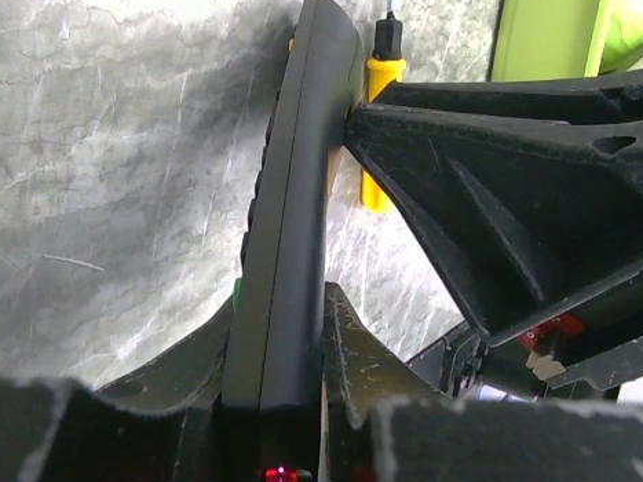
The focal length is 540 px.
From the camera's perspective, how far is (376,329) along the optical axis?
0.358 metres

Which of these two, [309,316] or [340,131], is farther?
[340,131]

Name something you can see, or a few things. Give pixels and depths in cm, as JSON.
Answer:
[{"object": "remote control", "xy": [291, 211], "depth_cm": 10.4}]

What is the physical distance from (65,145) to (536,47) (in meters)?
0.340

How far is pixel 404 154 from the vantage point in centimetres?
15.7

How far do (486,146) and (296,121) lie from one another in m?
0.051

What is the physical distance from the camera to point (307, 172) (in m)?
0.114

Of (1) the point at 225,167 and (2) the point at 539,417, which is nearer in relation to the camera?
(2) the point at 539,417

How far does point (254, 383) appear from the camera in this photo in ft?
0.262

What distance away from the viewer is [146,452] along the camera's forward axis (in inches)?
1.88

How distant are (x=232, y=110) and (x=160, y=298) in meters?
0.074

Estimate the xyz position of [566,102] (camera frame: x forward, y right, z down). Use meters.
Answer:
(0.154, 0.070, -0.040)

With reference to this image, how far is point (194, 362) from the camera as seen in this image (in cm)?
8.8

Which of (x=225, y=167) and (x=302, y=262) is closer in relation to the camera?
(x=302, y=262)

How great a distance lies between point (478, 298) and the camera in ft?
0.520

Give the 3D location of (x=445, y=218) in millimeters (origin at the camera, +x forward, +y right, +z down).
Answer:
(161, 37, -7)

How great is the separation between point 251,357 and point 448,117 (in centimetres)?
9.6

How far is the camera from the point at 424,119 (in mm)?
149
